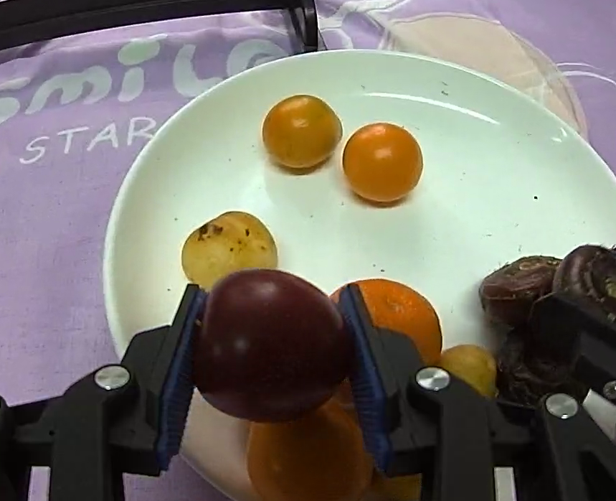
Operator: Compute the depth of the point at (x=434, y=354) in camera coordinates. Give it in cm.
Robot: approx. 14.4cm
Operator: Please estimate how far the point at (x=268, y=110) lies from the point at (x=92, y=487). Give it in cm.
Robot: approx. 20.8cm
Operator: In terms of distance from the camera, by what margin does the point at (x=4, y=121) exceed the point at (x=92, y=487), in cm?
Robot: approx. 18.0cm
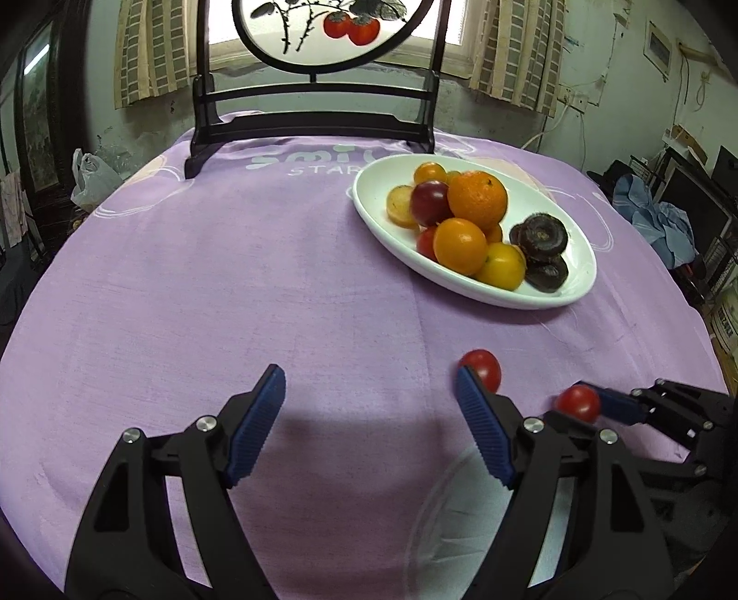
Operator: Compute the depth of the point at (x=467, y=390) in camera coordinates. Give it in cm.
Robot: approx. 10.6cm
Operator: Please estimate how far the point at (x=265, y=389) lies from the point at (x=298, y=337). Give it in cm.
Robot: approx. 7.3cm
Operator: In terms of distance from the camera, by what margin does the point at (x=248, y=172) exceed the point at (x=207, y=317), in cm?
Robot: approx. 13.9cm
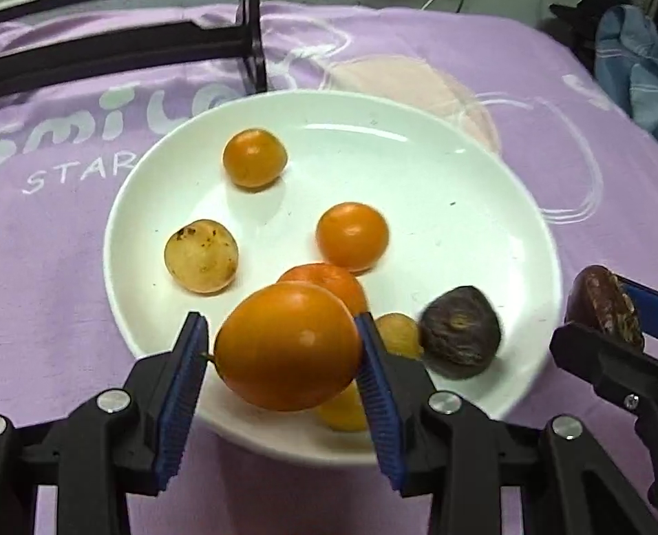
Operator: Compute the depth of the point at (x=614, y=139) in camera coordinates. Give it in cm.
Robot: approx. 35.0cm
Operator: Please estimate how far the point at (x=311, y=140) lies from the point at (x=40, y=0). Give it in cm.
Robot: approx. 24.2cm
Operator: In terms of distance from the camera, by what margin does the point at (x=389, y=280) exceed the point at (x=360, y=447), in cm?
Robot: approx. 7.8cm
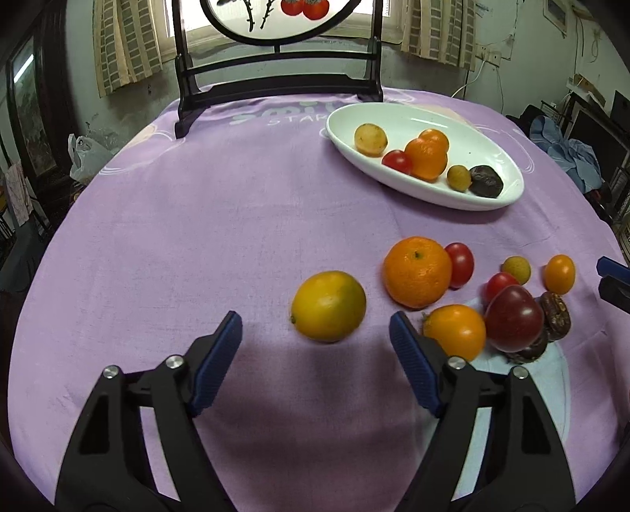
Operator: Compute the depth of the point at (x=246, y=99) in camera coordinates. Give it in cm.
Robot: approx. 38.7cm
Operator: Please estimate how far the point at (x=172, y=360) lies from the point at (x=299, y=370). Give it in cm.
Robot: approx. 7.1cm
